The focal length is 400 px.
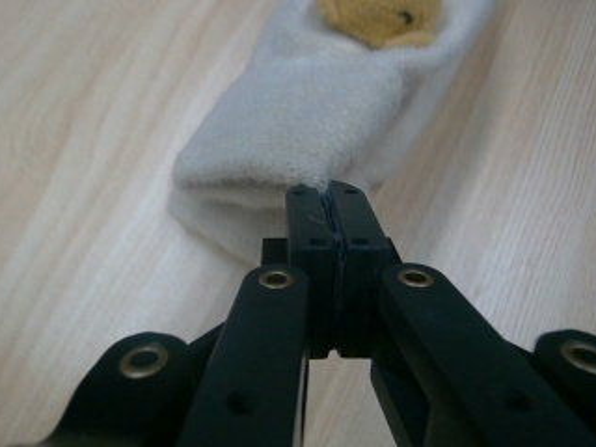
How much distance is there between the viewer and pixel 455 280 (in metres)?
0.162

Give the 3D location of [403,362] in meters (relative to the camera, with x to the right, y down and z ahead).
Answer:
(0.018, 0.024, 0.070)

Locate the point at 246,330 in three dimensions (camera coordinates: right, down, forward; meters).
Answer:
(-0.008, 0.017, 0.062)

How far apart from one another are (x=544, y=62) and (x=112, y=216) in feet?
0.725

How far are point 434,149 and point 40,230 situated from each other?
181mm

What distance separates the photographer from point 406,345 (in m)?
0.064

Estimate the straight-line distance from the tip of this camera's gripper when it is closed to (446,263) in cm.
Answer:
7.4

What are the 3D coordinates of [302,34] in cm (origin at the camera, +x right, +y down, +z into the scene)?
(0.2, -8.1, 17.2)

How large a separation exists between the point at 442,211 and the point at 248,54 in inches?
4.95

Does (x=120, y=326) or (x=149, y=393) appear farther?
(x=120, y=326)

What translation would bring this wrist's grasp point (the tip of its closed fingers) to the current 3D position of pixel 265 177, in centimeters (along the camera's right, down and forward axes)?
(-1.8, -1.9, -0.2)

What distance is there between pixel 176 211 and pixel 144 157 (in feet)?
0.111

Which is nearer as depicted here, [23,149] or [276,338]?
[276,338]

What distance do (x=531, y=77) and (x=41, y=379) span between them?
0.255 m

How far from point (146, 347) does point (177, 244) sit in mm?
116

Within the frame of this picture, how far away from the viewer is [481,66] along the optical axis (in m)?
0.201

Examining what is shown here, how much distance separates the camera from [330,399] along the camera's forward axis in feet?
0.484

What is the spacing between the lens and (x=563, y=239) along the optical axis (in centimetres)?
16.8

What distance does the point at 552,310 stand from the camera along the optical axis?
6.19 inches

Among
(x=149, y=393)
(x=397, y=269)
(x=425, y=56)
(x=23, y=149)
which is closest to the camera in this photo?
(x=149, y=393)

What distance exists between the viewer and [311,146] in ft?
0.370

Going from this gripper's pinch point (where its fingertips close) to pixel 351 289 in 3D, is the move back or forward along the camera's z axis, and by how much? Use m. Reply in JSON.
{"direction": "back", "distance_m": 0.030}

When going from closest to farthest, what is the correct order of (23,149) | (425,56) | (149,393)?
(149,393) < (425,56) < (23,149)

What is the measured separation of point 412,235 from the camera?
170 mm

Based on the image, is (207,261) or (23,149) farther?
(23,149)

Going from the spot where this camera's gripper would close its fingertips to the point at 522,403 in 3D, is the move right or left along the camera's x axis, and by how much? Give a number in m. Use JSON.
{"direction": "right", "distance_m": 0.018}

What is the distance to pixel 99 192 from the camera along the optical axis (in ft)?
0.597
